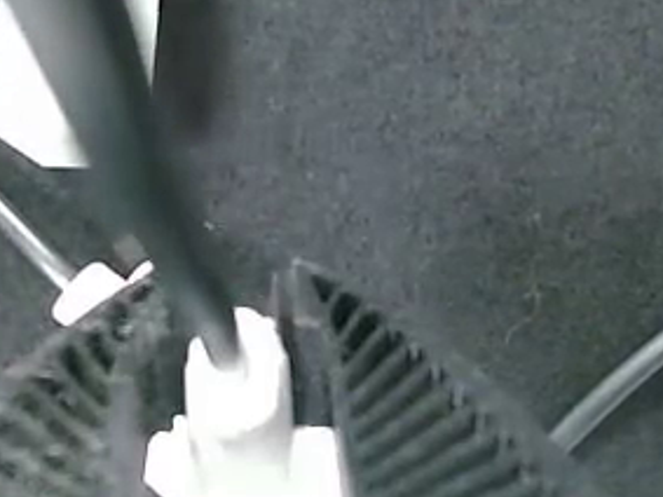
Please report how much more distance separates the camera from pixel <579, 448> than from pixel <303, 359>. Give it in cm. Round it. Answer: 6
Quick check: how far is pixel <303, 359> from pixel <584, 144>? Give it in cm. Round it. Answer: 9
Compute the depth of pixel <540, 15> in camera coordinates. Give it in cm. Round it. Answer: 19
In this picture, how far from the camera is pixel <584, 144>? Give it in cm. Round it. Answer: 19
What depth does the camera see pixel <254, 71> at? Give it in cm. Round it. Answer: 19
Not the pixel distance, the real one: how far is pixel <540, 15> from pixel <92, 465>? Give it in cm. Round it. Answer: 12
What's the as-the-crow-flies distance from pixel <254, 71> to pixel <483, 348>? Give it in cm. Round it. Answer: 6
